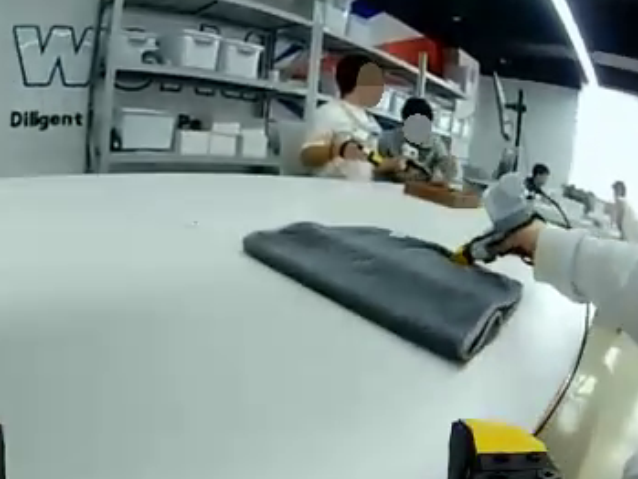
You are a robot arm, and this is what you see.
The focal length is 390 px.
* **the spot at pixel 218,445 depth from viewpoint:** 0.200 metres
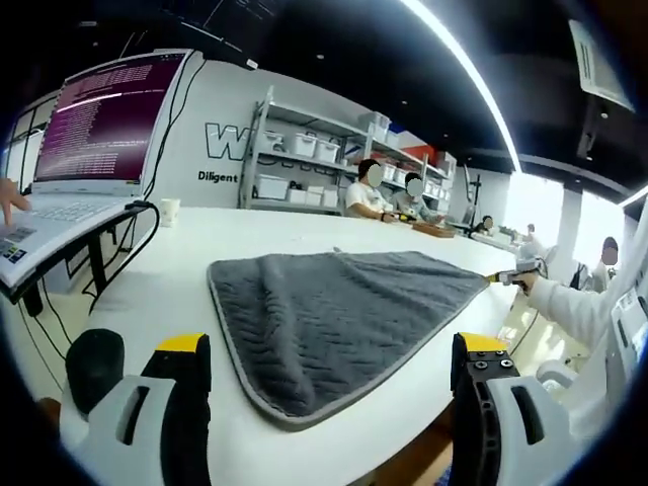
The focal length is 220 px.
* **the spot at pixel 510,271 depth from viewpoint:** 0.454 metres
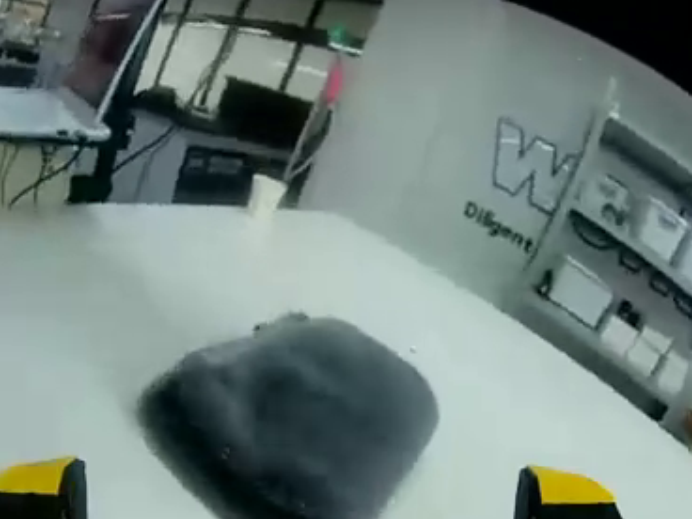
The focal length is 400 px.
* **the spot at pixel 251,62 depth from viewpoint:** 3.655 metres
